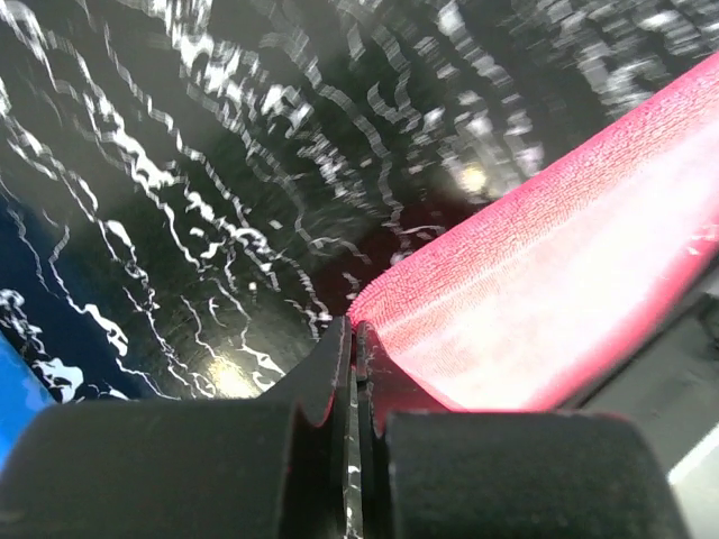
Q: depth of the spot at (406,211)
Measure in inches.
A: 16.5
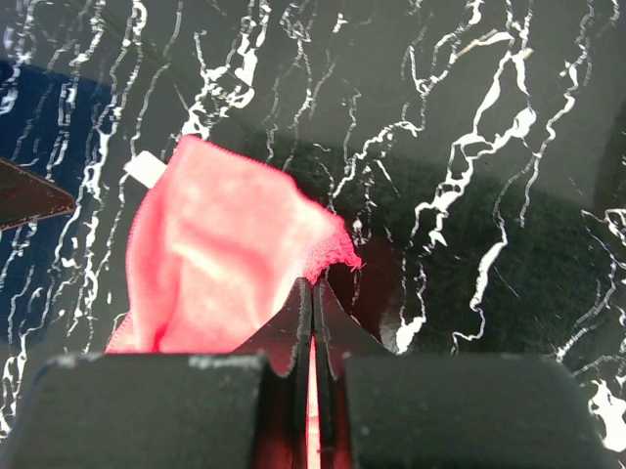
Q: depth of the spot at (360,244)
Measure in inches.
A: 11.1
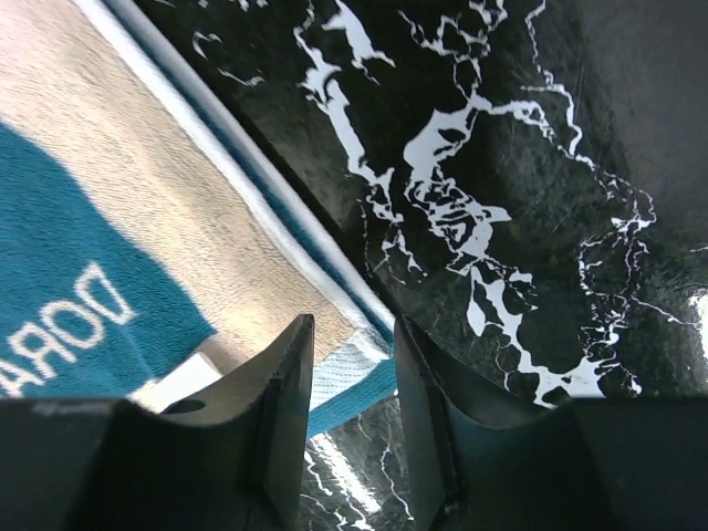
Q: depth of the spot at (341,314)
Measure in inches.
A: 6.4
